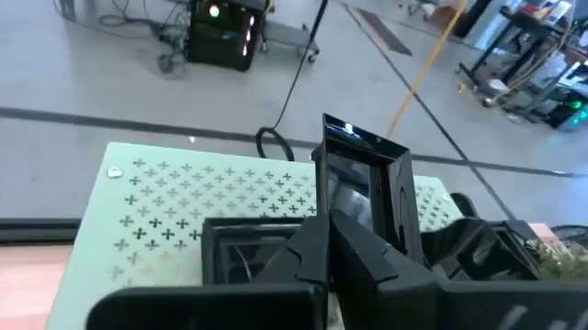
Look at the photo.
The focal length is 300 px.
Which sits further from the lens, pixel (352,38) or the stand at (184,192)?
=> Pixel (352,38).
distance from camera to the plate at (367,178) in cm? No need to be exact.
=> About 14 centimeters.
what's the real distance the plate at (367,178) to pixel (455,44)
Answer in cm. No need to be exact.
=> About 597 centimeters.
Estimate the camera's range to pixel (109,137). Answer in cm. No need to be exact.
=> About 141 centimeters.
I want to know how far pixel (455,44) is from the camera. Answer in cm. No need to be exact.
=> About 504 centimeters.
